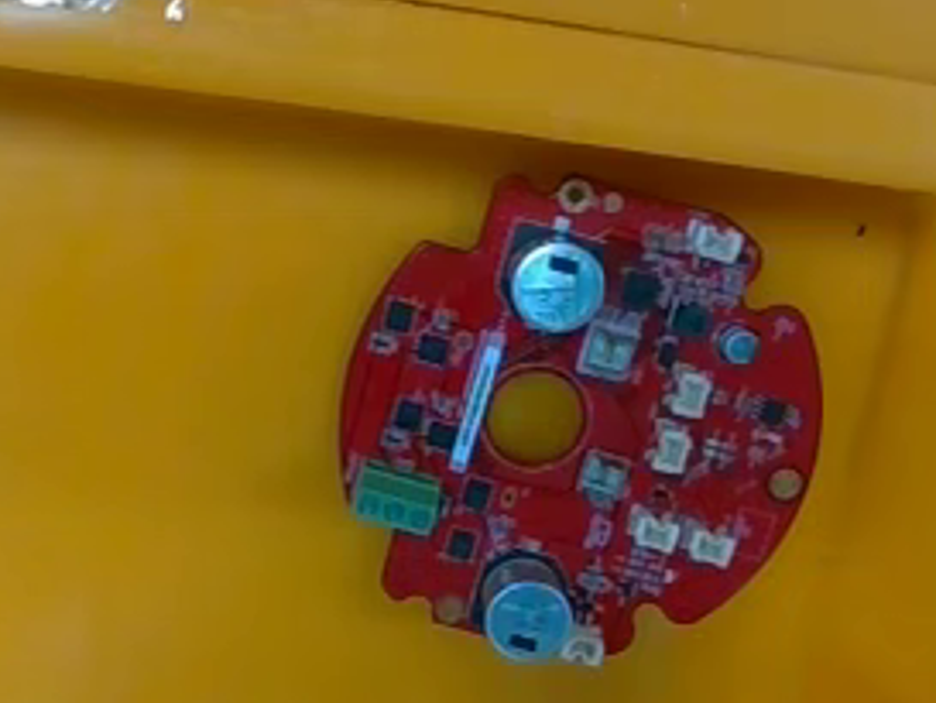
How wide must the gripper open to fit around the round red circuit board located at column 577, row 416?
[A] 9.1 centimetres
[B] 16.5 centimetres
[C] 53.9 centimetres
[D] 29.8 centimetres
[A]
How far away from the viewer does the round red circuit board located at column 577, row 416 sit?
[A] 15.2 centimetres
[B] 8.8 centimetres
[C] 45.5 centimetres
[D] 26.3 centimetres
[D]
